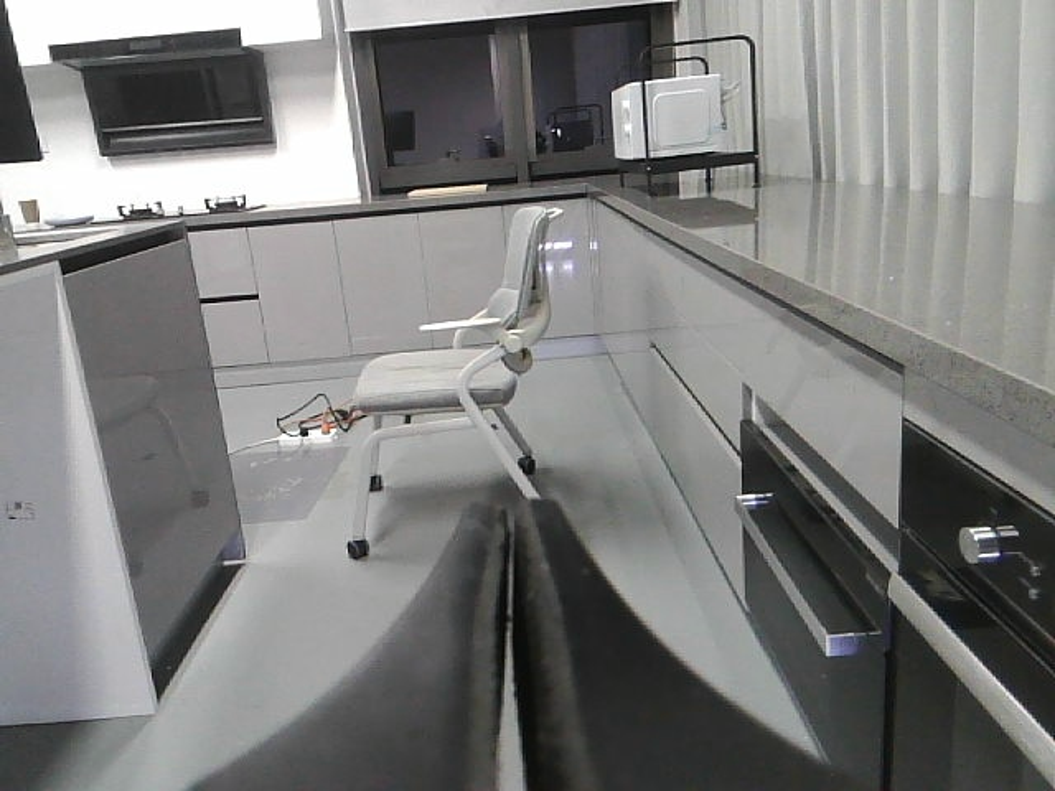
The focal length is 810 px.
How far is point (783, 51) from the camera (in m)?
2.919
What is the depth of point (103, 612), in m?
1.560
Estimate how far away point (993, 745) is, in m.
0.721
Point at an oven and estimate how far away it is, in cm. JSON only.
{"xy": [973, 597], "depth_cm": 73.1}
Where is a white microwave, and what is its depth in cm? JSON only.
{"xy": [686, 122], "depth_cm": 267.0}
